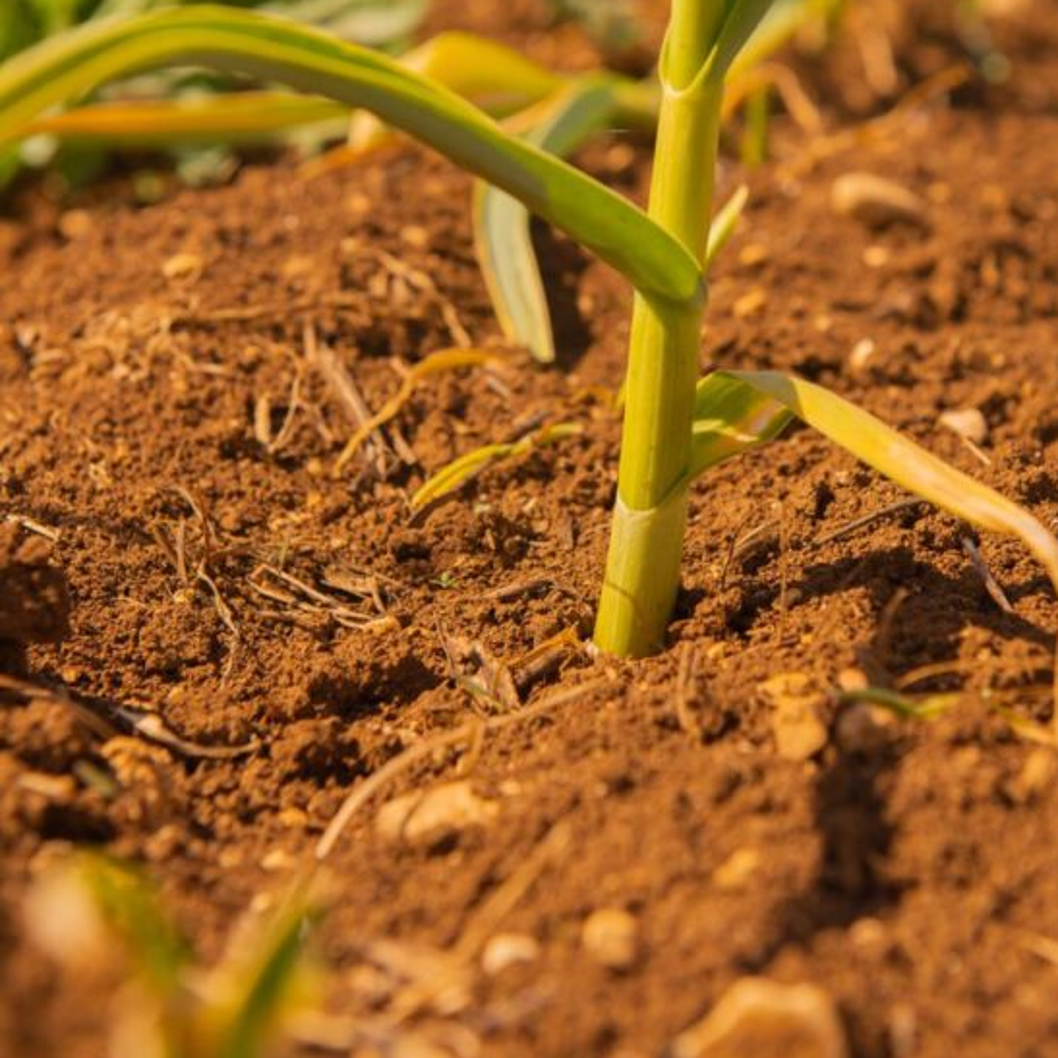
How far are the pebble near (768, 1057) and the thick plant stem near (668, 323) from each other?
=> ~13.9 centimetres.
Which one is more distant from the lens: the green leaf near (898, 461) or the pebble near (768, 1057)?
=> The green leaf.
For my depth test, please say which of the thick plant stem and the young seedling near (176, 1057) is the farther object.
=> The thick plant stem.
